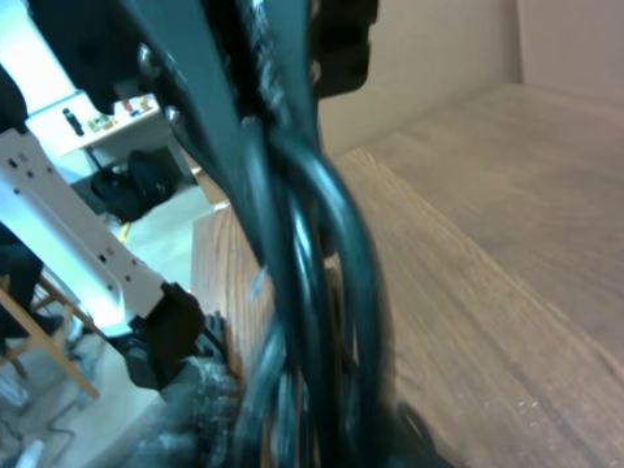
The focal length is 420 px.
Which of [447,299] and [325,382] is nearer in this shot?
[325,382]

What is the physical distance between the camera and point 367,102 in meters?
0.956

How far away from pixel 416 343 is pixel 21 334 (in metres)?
2.183

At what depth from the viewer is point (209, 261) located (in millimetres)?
786

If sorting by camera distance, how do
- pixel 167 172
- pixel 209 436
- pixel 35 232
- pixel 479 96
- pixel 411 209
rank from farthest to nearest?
pixel 167 172 → pixel 479 96 → pixel 411 209 → pixel 35 232 → pixel 209 436

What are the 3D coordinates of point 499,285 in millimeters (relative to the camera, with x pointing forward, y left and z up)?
(503, -217, -60)

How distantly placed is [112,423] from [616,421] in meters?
1.987

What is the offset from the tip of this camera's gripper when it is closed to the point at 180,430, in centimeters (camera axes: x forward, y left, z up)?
(-3.2, 1.5, 0.4)

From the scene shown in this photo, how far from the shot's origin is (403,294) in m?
0.543

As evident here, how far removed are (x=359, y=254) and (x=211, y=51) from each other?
0.159 ft

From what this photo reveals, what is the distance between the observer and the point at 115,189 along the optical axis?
3478 mm

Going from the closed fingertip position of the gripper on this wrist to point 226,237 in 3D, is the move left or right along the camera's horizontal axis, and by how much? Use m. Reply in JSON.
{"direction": "left", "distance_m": 0.166}

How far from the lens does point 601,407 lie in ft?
1.176

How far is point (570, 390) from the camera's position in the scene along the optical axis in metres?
0.378

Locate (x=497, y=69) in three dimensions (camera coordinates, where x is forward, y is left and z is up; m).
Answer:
(0.990, -0.425, 0.379)

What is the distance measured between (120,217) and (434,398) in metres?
3.629

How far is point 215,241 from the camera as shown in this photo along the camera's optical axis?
84.5cm

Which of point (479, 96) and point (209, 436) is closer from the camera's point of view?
point (209, 436)

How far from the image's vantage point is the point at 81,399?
2.022m

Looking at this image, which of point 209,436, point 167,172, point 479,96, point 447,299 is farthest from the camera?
point 167,172

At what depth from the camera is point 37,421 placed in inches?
78.36

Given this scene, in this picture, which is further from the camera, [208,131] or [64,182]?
[64,182]

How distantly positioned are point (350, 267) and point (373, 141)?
3.118 feet

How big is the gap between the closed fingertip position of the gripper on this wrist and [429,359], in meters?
0.390

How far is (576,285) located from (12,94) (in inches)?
22.57

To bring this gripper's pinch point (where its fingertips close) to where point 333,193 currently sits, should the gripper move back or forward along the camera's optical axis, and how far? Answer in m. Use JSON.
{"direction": "back", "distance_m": 0.019}

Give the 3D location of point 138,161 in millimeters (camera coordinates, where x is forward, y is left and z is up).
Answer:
(3398, 1430, 594)
